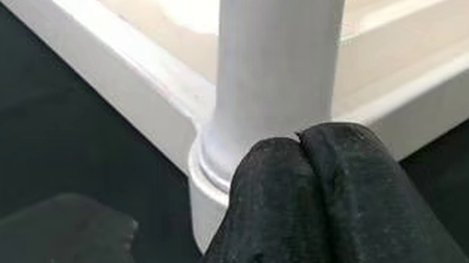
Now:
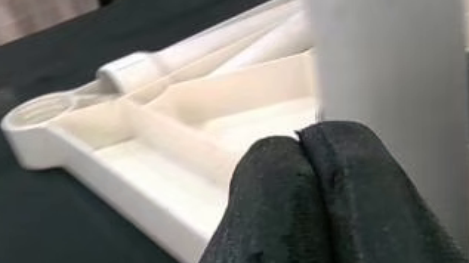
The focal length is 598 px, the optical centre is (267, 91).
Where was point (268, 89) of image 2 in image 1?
out of view
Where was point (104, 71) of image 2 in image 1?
out of view
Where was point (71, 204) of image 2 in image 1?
out of view
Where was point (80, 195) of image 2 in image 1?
out of view
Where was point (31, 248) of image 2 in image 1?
out of view
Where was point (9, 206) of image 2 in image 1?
out of view
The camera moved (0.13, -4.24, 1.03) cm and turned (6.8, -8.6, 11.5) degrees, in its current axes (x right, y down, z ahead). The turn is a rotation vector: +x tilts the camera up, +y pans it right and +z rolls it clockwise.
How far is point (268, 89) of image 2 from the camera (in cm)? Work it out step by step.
In image 1: out of view, so can't triangulate
Depth by eye ≈ 42.0 cm
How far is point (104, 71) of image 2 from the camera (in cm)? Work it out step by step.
In image 1: out of view, so can't triangulate
Depth by eye ≈ 42.5 cm
